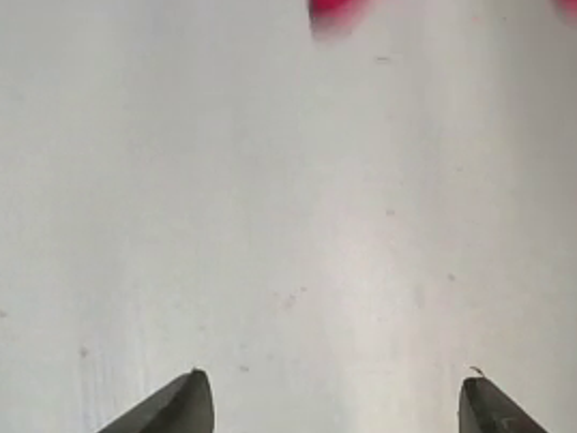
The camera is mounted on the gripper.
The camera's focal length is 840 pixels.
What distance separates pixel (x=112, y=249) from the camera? approx. 36 cm
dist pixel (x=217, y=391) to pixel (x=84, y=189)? approx. 10 cm
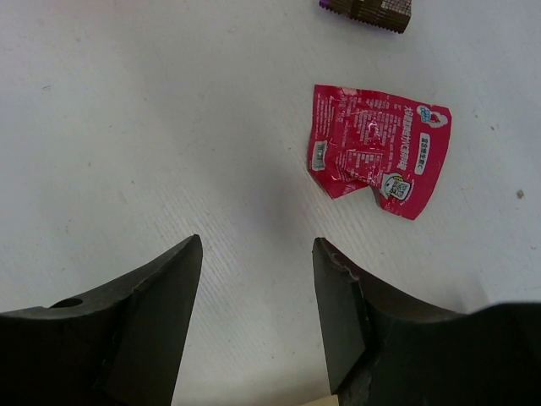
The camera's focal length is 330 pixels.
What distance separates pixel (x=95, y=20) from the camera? approx. 25 cm
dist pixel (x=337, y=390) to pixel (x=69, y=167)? approx. 26 cm
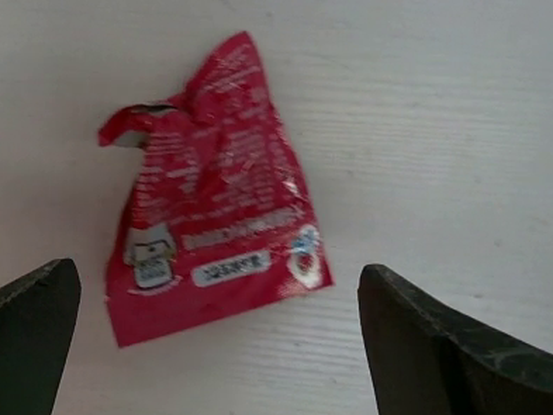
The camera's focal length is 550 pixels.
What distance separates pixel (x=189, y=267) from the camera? approx. 21 cm
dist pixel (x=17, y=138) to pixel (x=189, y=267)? approx. 9 cm
